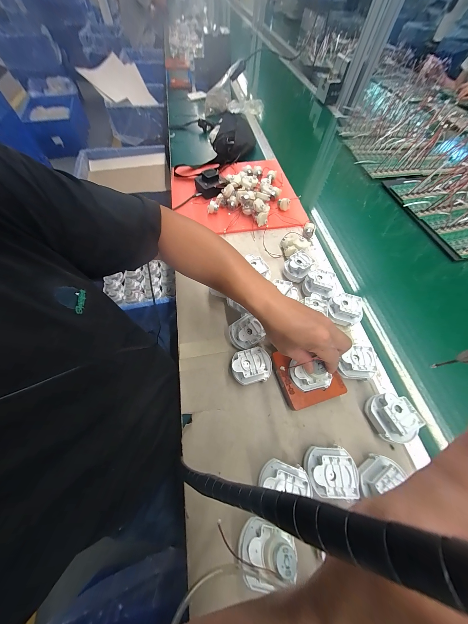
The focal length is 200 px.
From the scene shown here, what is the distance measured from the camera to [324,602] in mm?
89

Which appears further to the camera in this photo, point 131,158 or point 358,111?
point 131,158

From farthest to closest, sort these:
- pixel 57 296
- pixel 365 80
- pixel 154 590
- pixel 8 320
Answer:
pixel 365 80 > pixel 154 590 > pixel 57 296 > pixel 8 320

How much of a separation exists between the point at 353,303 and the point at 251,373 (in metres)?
0.251

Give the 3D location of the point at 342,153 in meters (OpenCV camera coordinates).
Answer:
(0.477, -0.699, 0.873)

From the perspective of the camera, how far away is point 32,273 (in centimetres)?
18.7

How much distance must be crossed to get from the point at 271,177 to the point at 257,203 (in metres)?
0.172

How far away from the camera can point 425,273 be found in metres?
0.641

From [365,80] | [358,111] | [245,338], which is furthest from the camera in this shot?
[365,80]

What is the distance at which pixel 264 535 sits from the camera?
236mm

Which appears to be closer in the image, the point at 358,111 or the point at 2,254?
the point at 2,254

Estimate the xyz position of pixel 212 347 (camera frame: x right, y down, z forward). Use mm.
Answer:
(-43, 70, 392)

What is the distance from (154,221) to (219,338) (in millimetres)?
235

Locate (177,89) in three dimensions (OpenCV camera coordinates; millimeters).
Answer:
(-283, -1119, 992)

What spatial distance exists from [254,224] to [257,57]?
1561 millimetres

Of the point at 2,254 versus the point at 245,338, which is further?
the point at 245,338

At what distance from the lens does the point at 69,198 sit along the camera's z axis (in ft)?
0.696

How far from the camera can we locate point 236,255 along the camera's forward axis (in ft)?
0.956

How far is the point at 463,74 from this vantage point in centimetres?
137.1

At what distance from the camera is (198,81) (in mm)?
1030

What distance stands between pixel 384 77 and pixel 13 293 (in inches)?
87.18

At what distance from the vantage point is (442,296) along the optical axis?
0.623 m

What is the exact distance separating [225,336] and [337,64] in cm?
149.4
